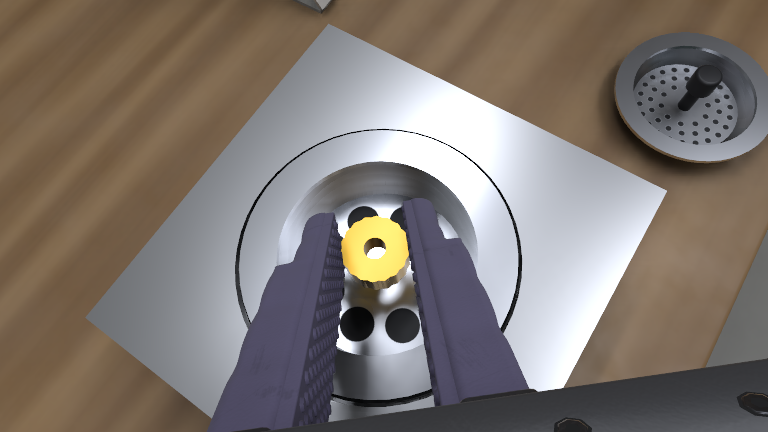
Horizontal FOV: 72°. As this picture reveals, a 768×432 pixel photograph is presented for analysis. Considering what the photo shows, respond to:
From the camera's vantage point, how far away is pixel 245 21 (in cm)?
38.9

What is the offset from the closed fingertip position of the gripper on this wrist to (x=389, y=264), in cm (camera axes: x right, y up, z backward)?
(0.6, -1.1, 0.7)

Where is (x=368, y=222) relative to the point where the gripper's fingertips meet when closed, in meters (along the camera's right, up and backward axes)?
(-0.002, 0.005, 0.000)

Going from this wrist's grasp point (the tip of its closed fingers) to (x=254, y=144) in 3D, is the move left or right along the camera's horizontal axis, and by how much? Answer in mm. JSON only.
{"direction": "left", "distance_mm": 54}

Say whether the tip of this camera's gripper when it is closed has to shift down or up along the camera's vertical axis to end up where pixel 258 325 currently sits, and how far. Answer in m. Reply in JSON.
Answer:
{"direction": "down", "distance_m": 0.020}

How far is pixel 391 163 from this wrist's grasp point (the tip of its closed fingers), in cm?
3.5

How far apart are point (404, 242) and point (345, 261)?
24 millimetres

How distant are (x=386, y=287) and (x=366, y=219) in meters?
0.028

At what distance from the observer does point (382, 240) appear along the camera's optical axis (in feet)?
0.672

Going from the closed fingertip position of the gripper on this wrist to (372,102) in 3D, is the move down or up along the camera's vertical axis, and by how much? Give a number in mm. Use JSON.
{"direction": "up", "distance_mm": 59}

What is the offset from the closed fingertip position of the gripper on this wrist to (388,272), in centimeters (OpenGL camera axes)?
(0.6, -1.4, 0.8)

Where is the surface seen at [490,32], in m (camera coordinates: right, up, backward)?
(0.075, 0.129, -0.368)

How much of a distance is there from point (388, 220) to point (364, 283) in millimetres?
26

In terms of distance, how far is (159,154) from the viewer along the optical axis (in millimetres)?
354

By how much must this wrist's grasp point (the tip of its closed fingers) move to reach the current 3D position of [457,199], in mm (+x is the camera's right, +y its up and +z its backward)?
(35, 14, -9)

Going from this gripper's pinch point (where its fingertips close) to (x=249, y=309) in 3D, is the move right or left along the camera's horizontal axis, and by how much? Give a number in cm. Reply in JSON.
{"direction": "left", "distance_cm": 4.9}

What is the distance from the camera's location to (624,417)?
0.069 metres

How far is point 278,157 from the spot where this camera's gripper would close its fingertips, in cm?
5.8

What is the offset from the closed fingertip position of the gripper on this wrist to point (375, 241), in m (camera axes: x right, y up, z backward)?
(0.001, -0.003, -0.002)

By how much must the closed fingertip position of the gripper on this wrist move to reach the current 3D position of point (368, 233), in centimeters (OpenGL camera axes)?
(-0.2, 0.0, 0.2)
